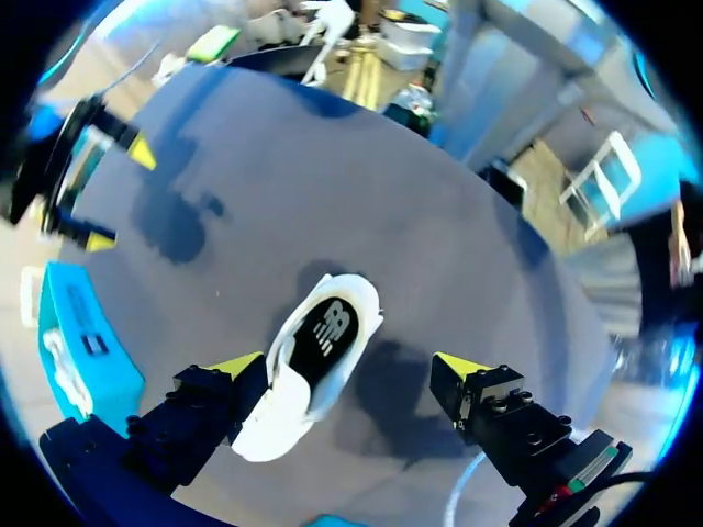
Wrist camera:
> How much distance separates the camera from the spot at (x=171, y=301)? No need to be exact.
29 cm
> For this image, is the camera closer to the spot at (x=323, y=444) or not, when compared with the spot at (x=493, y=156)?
Yes
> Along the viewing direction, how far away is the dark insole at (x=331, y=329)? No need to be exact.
25 cm
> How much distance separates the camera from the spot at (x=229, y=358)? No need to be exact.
28 cm
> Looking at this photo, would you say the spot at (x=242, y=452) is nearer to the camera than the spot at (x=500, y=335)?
Yes
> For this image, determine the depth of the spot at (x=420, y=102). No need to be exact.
82 cm
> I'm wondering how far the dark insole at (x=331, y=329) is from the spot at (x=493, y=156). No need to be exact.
72 cm
